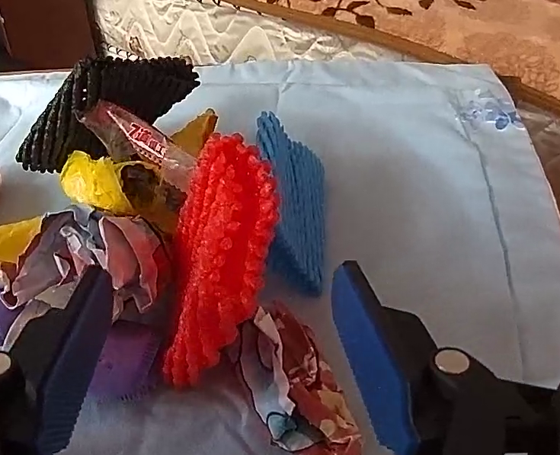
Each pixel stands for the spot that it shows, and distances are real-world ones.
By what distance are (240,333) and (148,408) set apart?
4.9 centimetres

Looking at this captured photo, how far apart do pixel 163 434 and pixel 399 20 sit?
0.44 metres

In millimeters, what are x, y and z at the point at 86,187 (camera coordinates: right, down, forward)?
(-91, -18, 209)

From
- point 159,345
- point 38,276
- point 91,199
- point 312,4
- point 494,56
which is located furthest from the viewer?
point 312,4

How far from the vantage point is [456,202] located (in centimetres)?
25.2

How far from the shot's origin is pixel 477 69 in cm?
33.6

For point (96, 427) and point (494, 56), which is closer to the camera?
point (96, 427)

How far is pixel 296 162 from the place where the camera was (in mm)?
247

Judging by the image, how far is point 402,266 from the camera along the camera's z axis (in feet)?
0.74

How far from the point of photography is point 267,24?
0.57 metres

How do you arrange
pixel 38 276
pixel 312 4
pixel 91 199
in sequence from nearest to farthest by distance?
pixel 38 276 → pixel 91 199 → pixel 312 4

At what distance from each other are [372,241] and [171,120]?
170 millimetres

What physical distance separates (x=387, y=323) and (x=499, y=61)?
1.286 feet

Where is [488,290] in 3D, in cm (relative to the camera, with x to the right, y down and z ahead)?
(10.0, 3.3, 20.9)

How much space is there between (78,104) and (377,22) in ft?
1.19

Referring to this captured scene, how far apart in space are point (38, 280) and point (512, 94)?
0.42 m

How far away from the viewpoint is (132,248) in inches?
6.31

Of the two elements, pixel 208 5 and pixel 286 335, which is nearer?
pixel 286 335

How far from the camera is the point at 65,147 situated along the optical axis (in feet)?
0.73

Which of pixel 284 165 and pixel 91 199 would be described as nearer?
pixel 91 199

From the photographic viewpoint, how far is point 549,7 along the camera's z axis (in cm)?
43.3

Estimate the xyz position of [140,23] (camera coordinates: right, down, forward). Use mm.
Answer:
(-249, -365, 761)

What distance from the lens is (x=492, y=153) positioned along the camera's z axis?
0.895 ft
